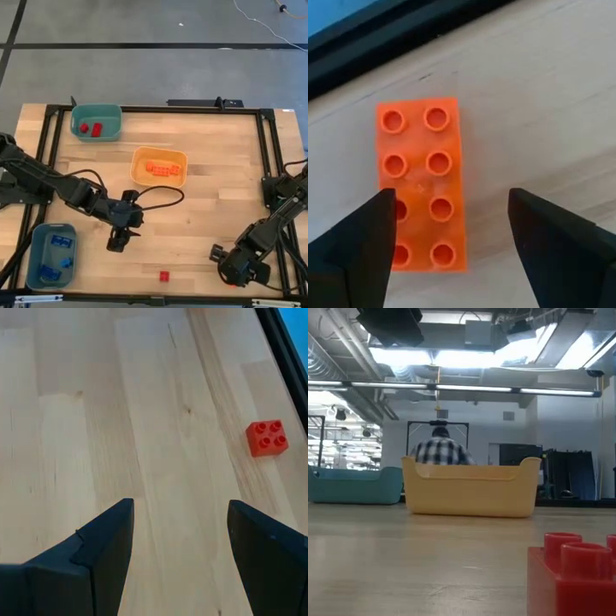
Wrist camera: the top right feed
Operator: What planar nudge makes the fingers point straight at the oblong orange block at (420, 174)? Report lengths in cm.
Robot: left by 1.4 / up by 1.1
